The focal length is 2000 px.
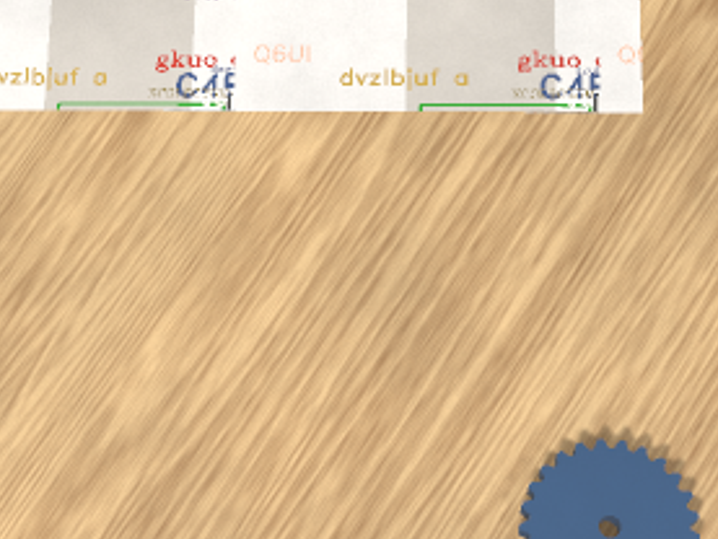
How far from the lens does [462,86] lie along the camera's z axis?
22.22 inches

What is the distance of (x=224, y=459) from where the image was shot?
535 mm

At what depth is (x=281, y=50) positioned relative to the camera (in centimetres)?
56.9

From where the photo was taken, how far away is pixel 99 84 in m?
0.567

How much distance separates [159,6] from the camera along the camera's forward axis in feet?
1.882
